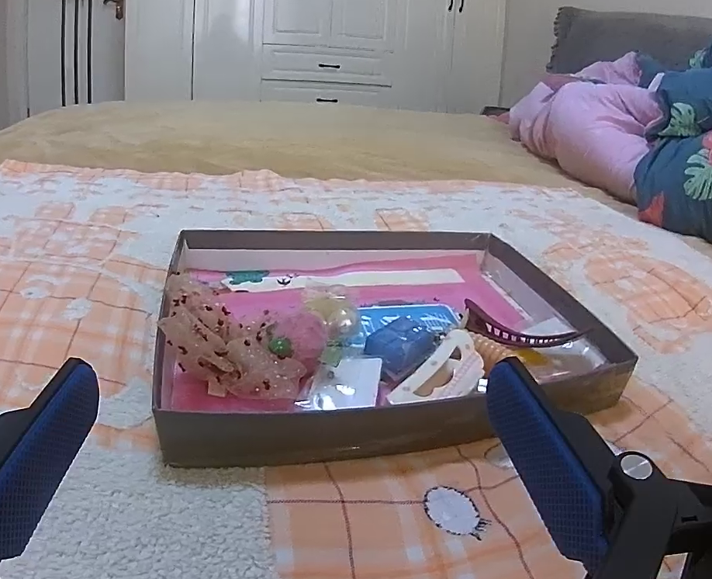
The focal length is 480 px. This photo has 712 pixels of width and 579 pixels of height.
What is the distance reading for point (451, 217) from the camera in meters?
0.589

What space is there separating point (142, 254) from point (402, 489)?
0.319 m

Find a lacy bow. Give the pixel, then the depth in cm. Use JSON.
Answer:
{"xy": [213, 341], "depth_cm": 25.7}

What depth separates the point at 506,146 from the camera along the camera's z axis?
4.180 ft

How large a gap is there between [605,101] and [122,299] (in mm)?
1029

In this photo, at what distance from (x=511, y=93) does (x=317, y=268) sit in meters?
2.844

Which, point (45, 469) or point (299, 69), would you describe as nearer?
point (45, 469)

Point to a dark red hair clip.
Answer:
[506,336]

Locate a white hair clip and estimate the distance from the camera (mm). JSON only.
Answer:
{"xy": [438, 380], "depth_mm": 264}

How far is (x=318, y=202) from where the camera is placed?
0.587 meters

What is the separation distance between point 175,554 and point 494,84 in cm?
320.5

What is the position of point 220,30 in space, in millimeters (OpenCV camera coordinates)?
(-725, -1432, 2298)

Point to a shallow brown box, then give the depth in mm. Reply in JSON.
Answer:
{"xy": [392, 442], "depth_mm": 240}

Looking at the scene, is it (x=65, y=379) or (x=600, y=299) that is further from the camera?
(x=600, y=299)

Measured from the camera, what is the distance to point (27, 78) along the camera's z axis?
247.3 centimetres

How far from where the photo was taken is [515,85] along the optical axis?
2726mm

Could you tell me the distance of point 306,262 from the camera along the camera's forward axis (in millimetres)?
426

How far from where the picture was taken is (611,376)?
10.88 inches

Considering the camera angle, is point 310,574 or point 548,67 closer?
point 310,574

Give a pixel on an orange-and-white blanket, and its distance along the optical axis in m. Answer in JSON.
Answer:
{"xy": [136, 555], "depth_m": 0.162}

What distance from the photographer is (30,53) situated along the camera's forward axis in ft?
7.851

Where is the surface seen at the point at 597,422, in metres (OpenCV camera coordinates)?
(0.161, 0.090, 0.279)
